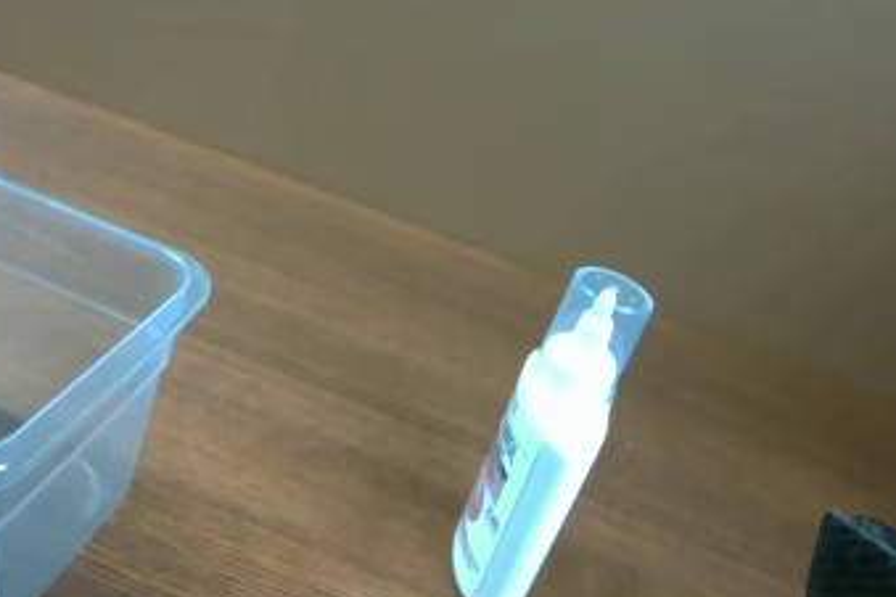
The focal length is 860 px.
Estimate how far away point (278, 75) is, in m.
0.611
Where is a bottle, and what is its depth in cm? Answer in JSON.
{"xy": [551, 437], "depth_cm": 29.5}
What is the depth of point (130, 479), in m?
0.328
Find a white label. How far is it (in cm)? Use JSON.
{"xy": [492, 503], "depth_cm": 32.3}
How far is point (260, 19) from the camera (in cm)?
59.7
